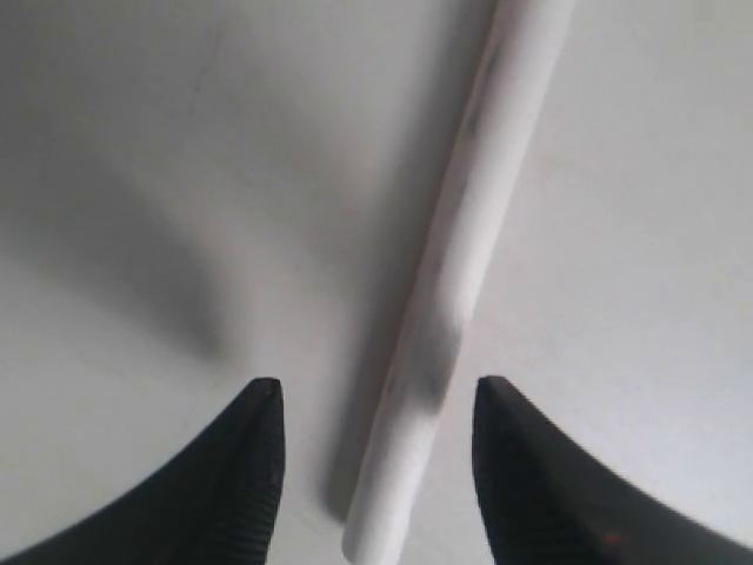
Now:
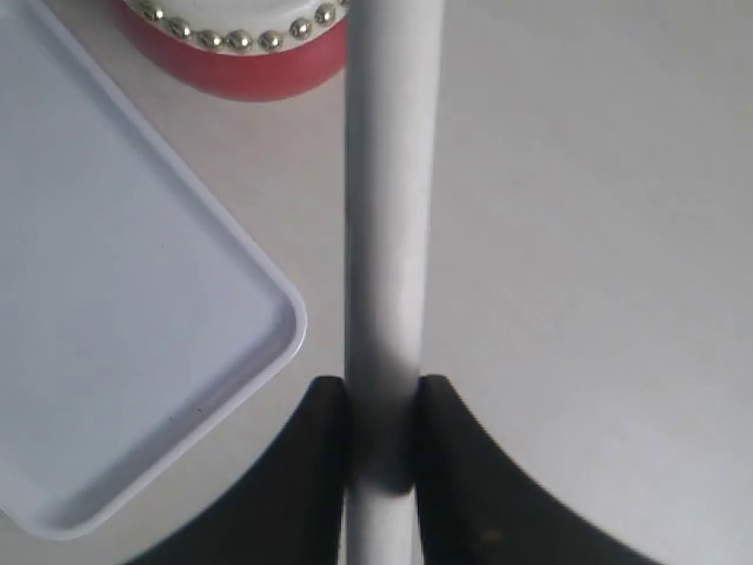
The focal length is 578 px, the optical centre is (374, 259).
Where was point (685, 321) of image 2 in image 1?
out of view
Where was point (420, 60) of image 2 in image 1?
moved
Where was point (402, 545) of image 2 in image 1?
moved
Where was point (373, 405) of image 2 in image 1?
moved
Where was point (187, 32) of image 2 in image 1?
out of view
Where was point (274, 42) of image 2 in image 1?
out of view
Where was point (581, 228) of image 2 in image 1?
[687, 290]
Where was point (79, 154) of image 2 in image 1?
out of view
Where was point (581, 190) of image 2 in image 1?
[709, 191]
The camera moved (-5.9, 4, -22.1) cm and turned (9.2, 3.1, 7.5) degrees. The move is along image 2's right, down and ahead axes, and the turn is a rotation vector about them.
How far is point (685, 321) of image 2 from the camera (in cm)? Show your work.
In image 1: out of view, so can't triangulate
Estimated depth ≈ 37.8 cm
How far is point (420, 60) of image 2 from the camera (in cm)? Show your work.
In image 1: it moved, so can't triangulate
Estimated depth ≈ 8.9 cm
